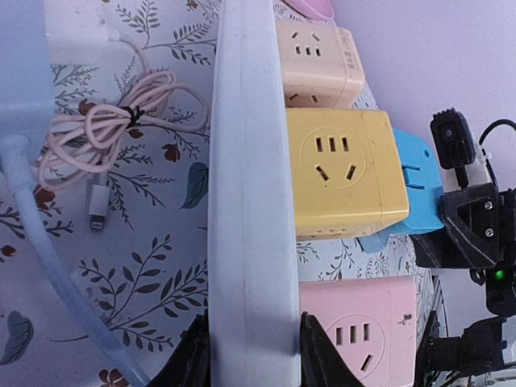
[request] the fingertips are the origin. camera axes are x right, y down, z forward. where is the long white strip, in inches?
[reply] (-0.1, -1.5, -0.2)
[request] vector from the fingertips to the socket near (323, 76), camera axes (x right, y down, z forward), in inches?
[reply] (1.5, -4.6, 2.0)
